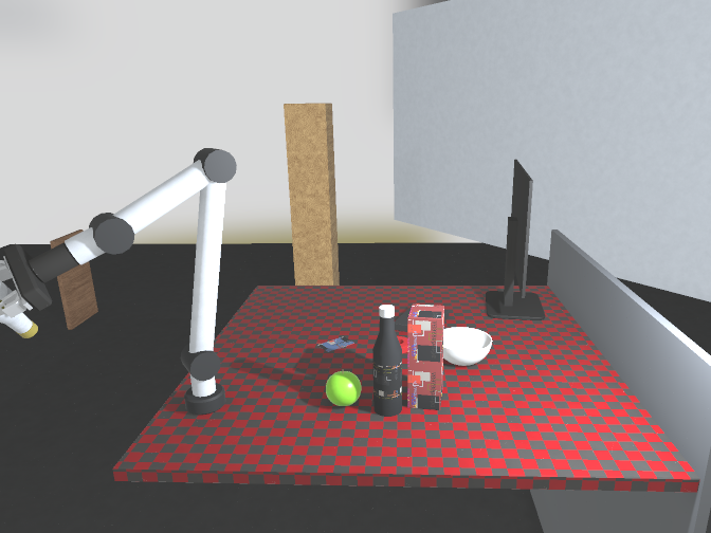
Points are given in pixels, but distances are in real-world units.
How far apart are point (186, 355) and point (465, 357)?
62.4 cm

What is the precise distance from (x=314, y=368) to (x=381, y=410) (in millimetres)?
265

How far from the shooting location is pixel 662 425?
1010mm

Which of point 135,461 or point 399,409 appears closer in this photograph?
point 135,461

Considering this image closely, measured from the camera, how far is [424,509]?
2023mm

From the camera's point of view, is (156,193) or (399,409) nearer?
(156,193)

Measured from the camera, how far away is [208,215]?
1.048 meters

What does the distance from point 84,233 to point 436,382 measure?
28.29 inches

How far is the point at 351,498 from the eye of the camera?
82.47 inches

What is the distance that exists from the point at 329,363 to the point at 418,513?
1015 millimetres

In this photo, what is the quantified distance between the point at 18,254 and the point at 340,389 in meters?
0.632

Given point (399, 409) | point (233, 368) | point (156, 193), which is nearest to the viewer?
point (156, 193)

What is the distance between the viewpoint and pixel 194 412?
3.690 ft

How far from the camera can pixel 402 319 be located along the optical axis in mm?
1525

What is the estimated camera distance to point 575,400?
1.127 metres

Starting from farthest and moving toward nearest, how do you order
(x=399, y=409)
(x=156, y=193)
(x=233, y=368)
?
(x=233, y=368)
(x=399, y=409)
(x=156, y=193)

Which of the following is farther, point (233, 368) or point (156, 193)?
point (233, 368)

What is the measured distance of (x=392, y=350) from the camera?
1056mm

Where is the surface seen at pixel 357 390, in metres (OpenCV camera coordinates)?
(0.004, 0.262, 1.117)

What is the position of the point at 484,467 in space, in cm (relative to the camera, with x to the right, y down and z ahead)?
(22.8, 35.7, 93.0)

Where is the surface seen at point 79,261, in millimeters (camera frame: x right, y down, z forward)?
(-474, -8, 932)

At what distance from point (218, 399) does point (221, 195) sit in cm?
43.0

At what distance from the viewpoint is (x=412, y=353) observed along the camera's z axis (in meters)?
1.083
